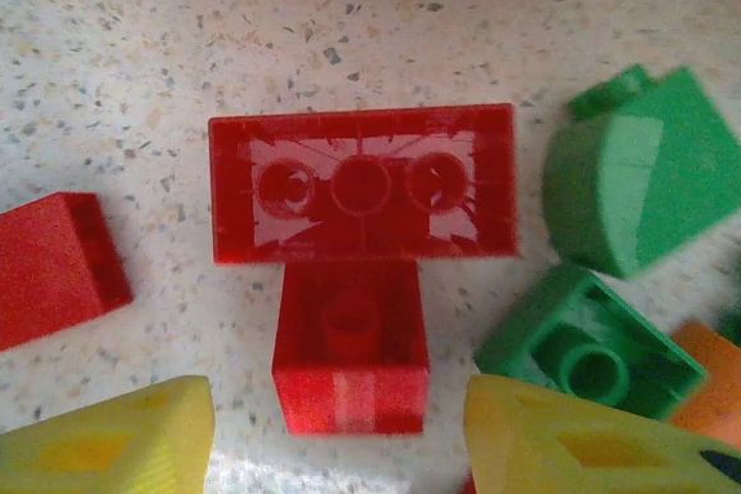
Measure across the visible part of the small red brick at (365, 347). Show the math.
Physical size ≈ 3.2 cm
Edges: (274, 348), (426, 347)
Size in pixels = √((426 − 274)² + (348 − 347)²) = 152 px
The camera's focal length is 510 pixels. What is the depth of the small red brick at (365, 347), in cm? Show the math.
Depth = focal length × physical size / size in pixels = 510 × 3.2 / 152 = 10.7 cm
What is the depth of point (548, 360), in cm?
10.7
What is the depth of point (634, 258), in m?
0.09
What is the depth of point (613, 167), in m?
0.09
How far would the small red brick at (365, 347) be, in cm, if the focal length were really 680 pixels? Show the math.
Depth = focal length × physical size / size in pixels = 680 × 3.2 / 152 = 14.3 cm
